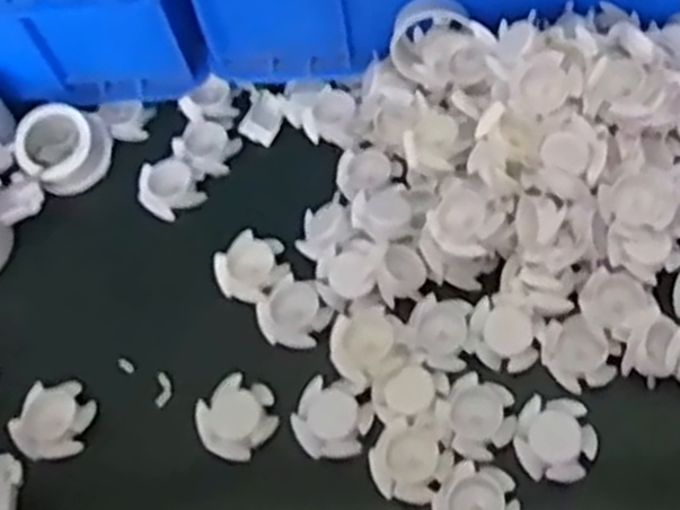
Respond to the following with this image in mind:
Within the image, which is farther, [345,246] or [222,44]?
[222,44]

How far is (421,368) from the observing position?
49.2cm

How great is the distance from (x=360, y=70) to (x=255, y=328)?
0.581 ft

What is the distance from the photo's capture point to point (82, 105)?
2.037 feet

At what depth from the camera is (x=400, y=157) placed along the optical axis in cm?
54.6

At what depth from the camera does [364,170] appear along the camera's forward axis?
0.558 m

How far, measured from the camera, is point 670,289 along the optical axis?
0.484m

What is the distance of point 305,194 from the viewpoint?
0.555 m

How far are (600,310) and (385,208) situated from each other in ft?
0.436

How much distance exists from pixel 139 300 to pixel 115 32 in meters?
0.171

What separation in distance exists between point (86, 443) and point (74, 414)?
1.7cm

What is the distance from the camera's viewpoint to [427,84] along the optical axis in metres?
0.533

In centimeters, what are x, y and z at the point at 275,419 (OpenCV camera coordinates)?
(-3.1, 8.4, 49.9)

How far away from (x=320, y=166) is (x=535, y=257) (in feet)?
0.512

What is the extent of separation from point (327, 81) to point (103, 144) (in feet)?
0.501

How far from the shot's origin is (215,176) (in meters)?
0.581

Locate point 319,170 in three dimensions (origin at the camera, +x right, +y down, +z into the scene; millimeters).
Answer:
(-10, -54, 557)

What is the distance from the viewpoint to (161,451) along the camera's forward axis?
52.3cm

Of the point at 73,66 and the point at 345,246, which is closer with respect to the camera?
the point at 345,246

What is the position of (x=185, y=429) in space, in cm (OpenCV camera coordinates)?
(-8.1, 9.3, 52.3)
